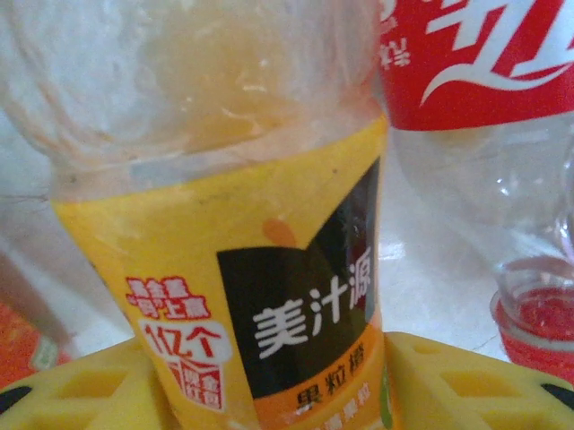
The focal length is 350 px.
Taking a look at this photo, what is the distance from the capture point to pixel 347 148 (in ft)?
0.160

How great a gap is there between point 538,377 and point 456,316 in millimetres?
76

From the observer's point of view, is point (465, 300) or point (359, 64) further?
point (465, 300)

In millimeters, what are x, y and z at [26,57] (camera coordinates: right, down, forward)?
(-66, -41, 90)

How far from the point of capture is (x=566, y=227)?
130 millimetres

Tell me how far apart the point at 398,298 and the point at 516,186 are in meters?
0.057

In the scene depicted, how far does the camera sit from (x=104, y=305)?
0.384 ft

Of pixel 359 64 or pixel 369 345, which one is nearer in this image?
pixel 369 345

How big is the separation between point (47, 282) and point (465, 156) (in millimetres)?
143

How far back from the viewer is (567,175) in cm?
12.3

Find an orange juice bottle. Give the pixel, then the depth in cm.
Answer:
(224,269), 4.7 cm

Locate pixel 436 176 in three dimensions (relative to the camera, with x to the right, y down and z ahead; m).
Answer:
(0.052, -0.013, 0.117)

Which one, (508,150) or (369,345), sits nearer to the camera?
(369,345)

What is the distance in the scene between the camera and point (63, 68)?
3.55 inches

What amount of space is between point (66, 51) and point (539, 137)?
145 millimetres

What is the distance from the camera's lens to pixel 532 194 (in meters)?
0.124

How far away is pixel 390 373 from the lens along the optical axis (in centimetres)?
8.1

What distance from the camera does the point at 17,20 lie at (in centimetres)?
8.7
